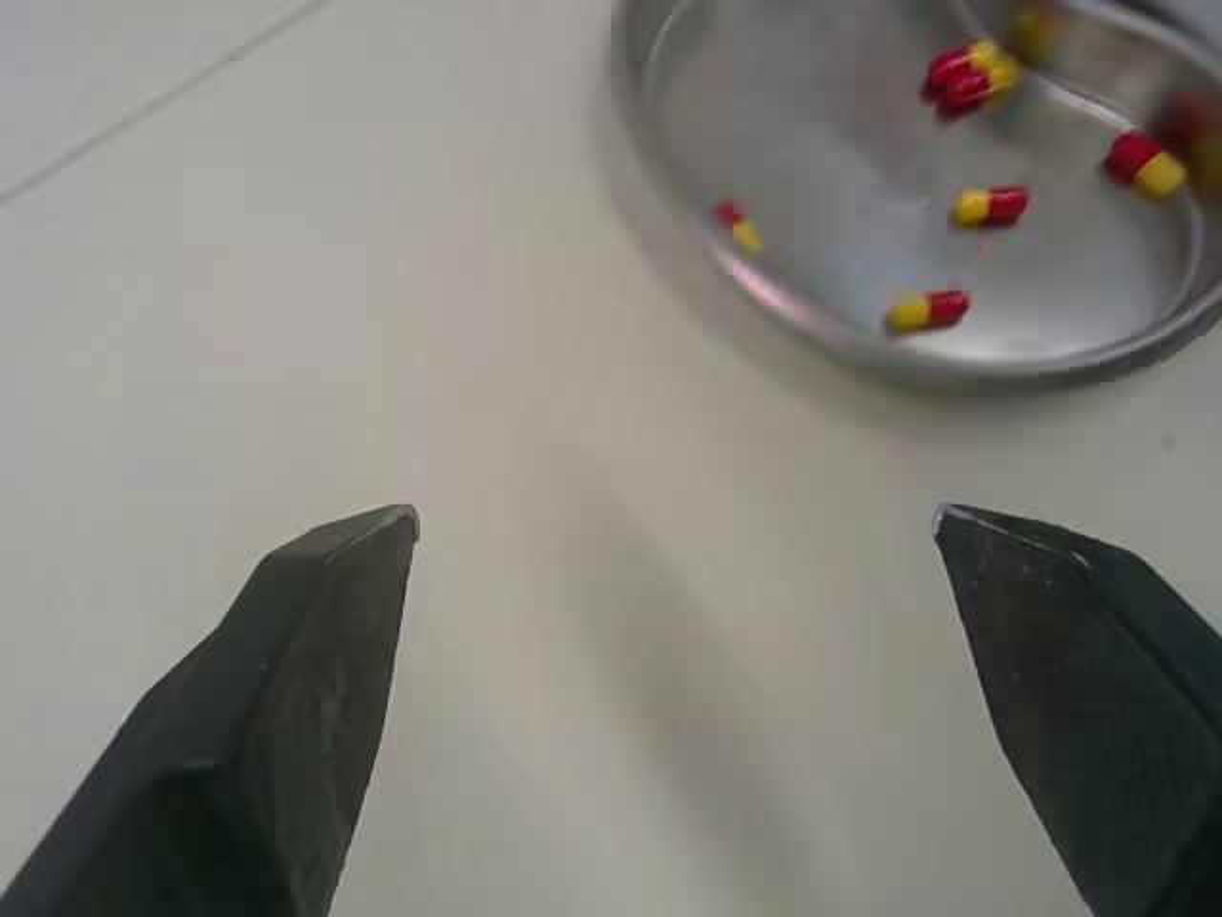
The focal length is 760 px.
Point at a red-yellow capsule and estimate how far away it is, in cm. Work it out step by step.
Location: (913, 314)
Opposite edges: (887, 316), (967, 307)
Span in the image = √((967 − 887)² + (316 − 307)²) = 81 px
Physical span ≈ 1.9 cm
Distance = focal length × physical span / span in the image = 760 × 1.9 / 81 = 17.8 cm
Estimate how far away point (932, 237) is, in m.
0.203
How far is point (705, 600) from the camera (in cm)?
17.6
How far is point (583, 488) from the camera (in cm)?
19.0
